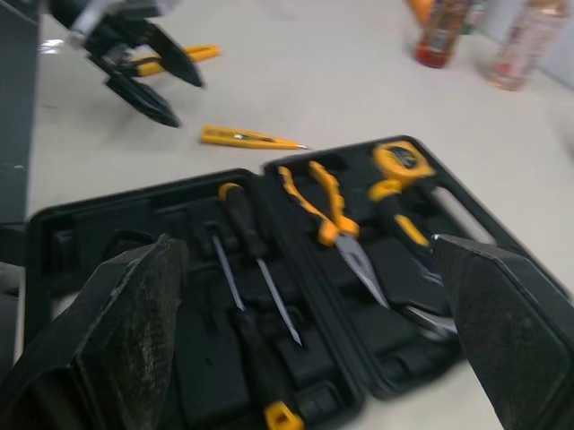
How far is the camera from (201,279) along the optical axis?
0.881 feet

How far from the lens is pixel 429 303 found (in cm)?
25.8

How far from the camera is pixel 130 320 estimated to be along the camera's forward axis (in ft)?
0.206

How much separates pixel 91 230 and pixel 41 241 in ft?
0.113

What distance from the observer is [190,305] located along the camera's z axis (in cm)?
24.9

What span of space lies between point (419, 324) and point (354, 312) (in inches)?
1.85

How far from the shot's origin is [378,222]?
1.018 ft

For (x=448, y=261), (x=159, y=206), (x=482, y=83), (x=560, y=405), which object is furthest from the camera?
(x=482, y=83)

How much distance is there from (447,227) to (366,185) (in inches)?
3.18

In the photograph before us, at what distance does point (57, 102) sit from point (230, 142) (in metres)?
0.219

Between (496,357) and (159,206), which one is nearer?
(496,357)

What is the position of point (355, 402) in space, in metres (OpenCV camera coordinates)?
(0.041, 0.111, 0.208)

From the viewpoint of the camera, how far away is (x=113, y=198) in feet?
0.976

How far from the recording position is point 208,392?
8.40 inches

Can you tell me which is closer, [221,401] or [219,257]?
[221,401]

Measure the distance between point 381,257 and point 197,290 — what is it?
144 mm

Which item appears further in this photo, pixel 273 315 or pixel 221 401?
pixel 273 315

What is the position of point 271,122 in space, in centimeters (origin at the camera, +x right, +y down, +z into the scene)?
(-1.8, -11.5, 42.7)

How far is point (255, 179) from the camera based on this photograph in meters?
0.323

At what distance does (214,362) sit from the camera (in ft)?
0.740

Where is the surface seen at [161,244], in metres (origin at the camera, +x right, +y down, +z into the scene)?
(-0.031, 0.007, 0.088)

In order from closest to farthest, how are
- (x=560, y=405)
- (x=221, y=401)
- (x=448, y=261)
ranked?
(x=560, y=405), (x=448, y=261), (x=221, y=401)

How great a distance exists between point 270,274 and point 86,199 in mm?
168
